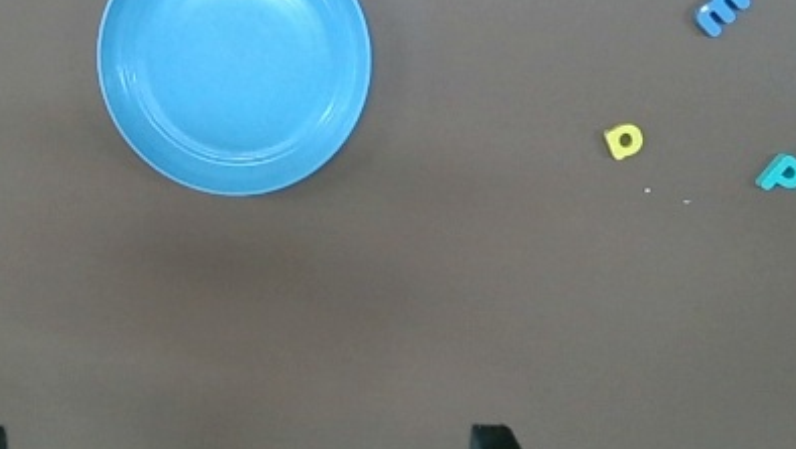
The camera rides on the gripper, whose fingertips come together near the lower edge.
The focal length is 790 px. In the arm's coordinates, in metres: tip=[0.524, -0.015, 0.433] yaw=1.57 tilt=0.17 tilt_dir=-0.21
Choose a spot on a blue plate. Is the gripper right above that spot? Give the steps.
Blue plate: pixel (235, 57)
Where the gripper would land: (297, 84)
Offset right in the picture ≈ -0.046 m
Offset up in the picture ≈ 0.021 m
Picture right, in the arm's axes = (cos(yaw), sin(yaw)) = (cos(1.57), sin(1.57)) = (0.001, 1.000)
Picture up, in the arm's axes = (-sin(yaw), cos(yaw)) = (-1.000, 0.001)
Move = offset right · picture right + offset up · picture up = -0.046 · (0.001, 1.000) + 0.021 · (-1.000, 0.001) = (-0.021, -0.046) m
New position = tip + move = (0.524, -0.015) + (-0.021, -0.046) = (0.503, -0.061) m
Distance to move = √((-0.021)² + (-0.046)²) = 0.051 m
Lined up (within 0.02 m)? 0.051 ≥ 0.02, so no
